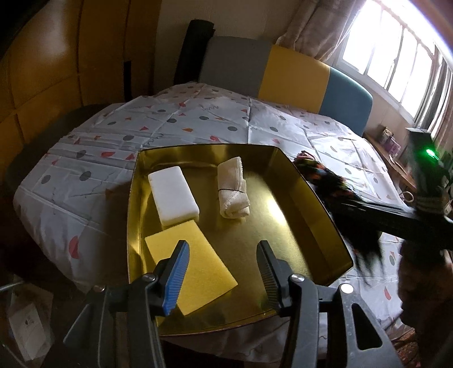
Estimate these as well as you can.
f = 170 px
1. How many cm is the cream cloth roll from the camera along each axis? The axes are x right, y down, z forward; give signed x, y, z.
(1.4, -1.8, 27.3)
